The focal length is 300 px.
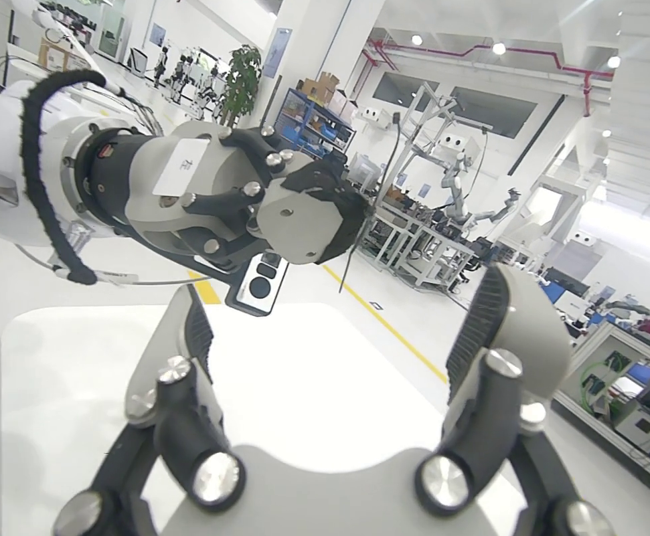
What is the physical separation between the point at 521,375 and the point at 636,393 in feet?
13.208

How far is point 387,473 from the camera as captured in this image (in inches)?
2.36

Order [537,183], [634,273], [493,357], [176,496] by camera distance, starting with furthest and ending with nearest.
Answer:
[537,183] → [634,273] → [176,496] → [493,357]

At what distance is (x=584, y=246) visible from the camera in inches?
208.85

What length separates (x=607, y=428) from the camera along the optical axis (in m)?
2.407

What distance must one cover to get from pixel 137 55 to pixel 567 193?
858.2 cm

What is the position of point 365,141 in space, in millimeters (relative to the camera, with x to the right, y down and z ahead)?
(855, -2600, 6114)

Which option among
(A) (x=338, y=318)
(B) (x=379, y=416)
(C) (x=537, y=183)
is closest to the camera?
(B) (x=379, y=416)

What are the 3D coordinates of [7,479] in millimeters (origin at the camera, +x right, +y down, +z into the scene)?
(-245, 163, 235)

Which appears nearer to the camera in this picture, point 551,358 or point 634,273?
point 551,358

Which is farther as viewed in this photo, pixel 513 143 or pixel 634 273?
pixel 513 143

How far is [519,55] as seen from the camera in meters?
5.199

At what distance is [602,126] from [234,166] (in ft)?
24.059

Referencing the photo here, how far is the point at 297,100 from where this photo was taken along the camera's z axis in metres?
5.053

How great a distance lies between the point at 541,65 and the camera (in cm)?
505.8

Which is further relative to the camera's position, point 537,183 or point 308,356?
point 537,183

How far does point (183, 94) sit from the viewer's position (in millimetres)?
6121

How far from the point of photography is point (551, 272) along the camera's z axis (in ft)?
18.304

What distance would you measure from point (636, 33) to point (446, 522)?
499.1 centimetres

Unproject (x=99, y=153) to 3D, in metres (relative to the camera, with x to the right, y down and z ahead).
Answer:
(-0.127, -0.065, 0.173)

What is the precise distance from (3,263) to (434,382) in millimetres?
2431

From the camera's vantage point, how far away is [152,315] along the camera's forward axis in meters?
0.461

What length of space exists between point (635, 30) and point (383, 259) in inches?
142.89
